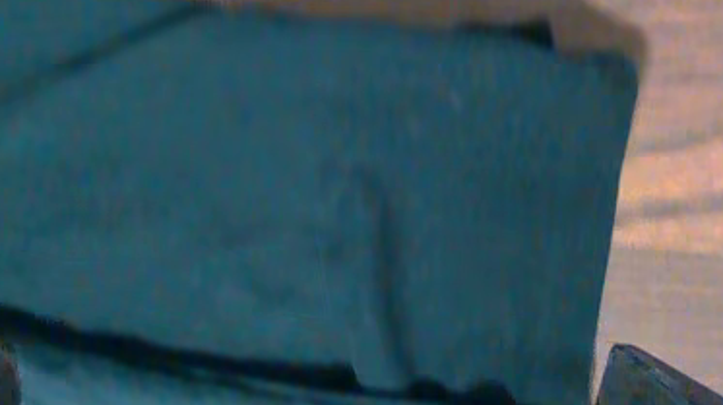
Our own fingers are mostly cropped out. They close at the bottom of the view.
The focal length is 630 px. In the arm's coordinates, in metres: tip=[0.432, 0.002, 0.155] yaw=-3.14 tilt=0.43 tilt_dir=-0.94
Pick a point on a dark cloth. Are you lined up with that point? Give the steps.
Dark cloth: pixel (264, 212)
Going straight down, the gripper lands at: (417, 219)
Error right in the picture ~ -0.064 m
Error up in the picture ~ 0.000 m
Picture right, in the arm's axes = (cos(yaw), sin(yaw)) = (cos(-3.14), sin(-3.14)) = (-1.000, -0.002)
Picture up, in the arm's axes = (-sin(yaw), cos(yaw)) = (0.002, -1.000)
Move = error right * picture right + error up * picture up = -0.064 * (-1.000, -0.002) + 0.000 * (0.002, -1.000) = (0.064, 0.000) m
Goal = tip + move = (0.432, 0.002) + (0.064, 0.000) = (0.496, 0.002) m
Distance to move = sqrt(0.064**2 + 0.000**2) = 0.064 m
Lined up (within 0.02 m)? 0.064 >= 0.02, so no
